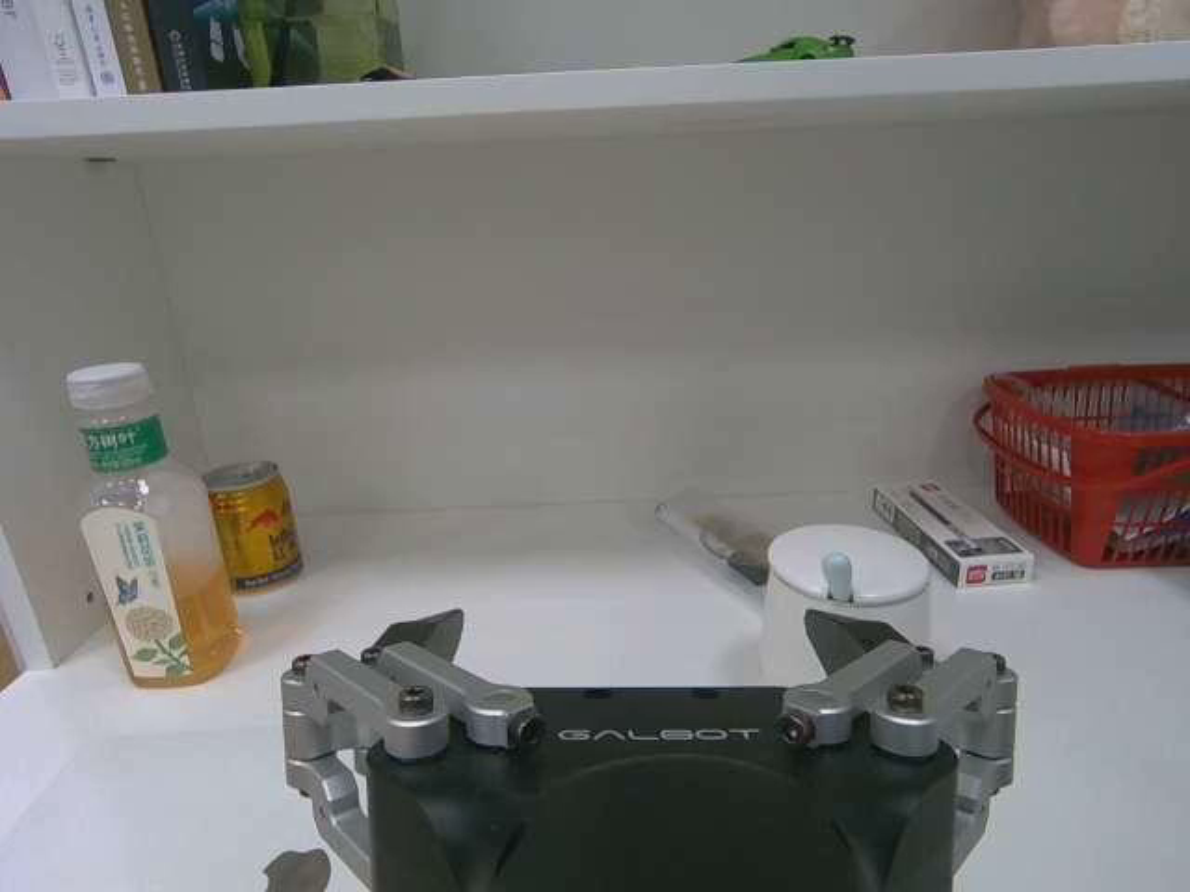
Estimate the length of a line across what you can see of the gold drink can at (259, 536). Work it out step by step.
Physical span: about 9.6 cm
Edge pixels: (241, 465), (271, 583)
Apparent span = sqrt((271 - 241)^2 + (583 - 465)^2) = 122 px
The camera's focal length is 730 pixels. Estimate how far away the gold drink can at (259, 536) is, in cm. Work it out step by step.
Depth = focal length * physical span / apparent span = 730 * 9.6 / 122 = 57.4 cm
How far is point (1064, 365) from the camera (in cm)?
67.0
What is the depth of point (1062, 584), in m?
0.537
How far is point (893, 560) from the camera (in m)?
0.390
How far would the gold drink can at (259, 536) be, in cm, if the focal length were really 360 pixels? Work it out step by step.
Depth = focal length * physical span / apparent span = 360 * 9.6 / 122 = 28.3 cm
